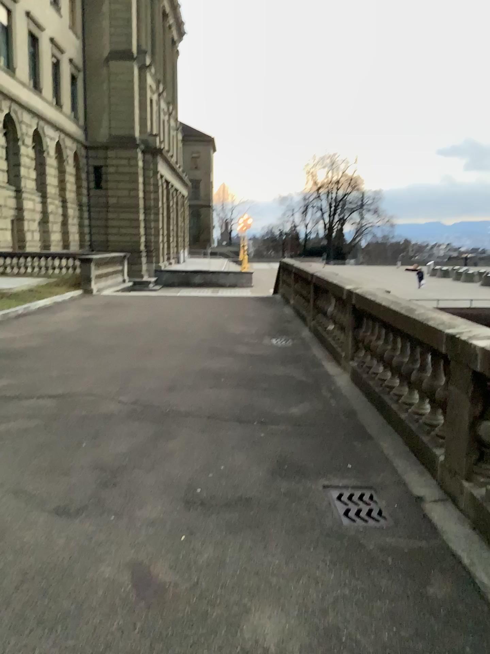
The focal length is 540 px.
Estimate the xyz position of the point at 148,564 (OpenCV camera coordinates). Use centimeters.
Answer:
(-47, 119, 264)

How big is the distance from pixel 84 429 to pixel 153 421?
1.85 feet

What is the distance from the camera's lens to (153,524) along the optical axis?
3006mm

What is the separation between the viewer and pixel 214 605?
2383 millimetres

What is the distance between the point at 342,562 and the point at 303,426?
1914mm

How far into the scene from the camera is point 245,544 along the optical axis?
9.46 ft

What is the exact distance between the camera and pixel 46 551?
2674 millimetres

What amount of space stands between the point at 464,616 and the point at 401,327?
2590 mm

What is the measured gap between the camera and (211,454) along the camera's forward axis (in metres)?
4.00

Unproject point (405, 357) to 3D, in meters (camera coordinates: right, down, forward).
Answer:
(1.37, 0.32, 4.59)

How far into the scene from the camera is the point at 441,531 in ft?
10.2

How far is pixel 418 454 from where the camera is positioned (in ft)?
13.5

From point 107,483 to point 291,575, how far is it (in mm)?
1375

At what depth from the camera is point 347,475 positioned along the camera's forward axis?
3814mm

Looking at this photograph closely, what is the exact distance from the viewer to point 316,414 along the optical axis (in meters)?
4.98

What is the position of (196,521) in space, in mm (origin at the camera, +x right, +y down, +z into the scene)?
(-268, 1138, 3074)

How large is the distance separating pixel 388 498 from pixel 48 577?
2085 millimetres
